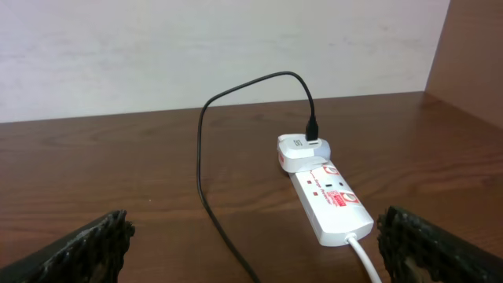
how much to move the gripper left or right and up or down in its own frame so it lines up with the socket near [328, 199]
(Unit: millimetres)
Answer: right 93 and down 117
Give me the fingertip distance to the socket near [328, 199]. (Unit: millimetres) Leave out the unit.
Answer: 229
